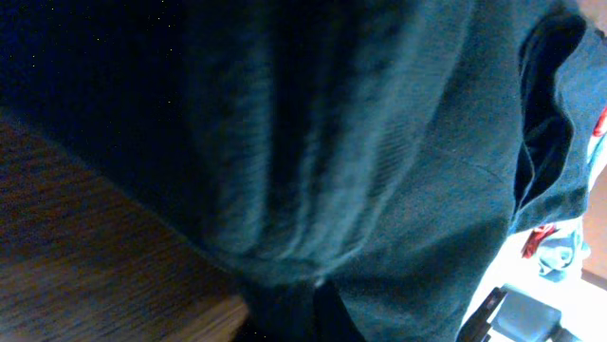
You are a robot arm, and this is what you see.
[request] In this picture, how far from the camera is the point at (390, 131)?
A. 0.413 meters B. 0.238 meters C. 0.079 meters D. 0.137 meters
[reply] C.
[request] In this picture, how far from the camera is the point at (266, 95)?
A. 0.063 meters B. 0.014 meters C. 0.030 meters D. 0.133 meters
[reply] A.
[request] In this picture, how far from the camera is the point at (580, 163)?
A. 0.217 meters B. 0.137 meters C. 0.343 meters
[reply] A.
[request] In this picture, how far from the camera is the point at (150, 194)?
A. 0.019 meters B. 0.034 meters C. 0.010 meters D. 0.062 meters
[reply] D.
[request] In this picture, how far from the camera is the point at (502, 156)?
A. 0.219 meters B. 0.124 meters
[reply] B.
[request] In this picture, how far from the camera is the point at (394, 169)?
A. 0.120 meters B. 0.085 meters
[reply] B.
